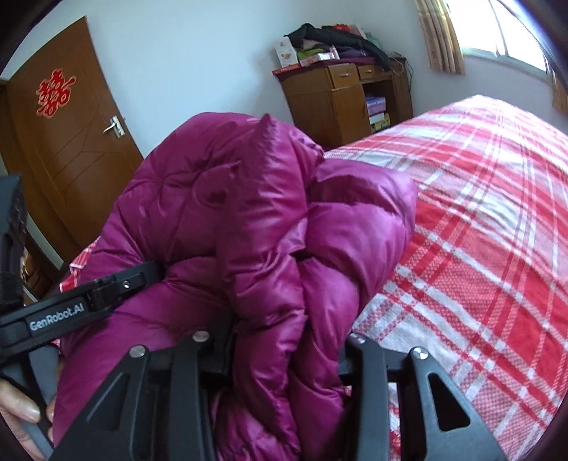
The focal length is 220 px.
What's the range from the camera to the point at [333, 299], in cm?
7.8cm
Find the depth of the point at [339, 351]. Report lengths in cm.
7.4cm
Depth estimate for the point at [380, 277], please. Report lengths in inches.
3.5in
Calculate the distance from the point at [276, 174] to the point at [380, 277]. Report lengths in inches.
2.5in
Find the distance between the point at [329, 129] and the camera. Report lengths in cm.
134.6cm
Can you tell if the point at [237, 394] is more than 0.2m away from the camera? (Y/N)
N
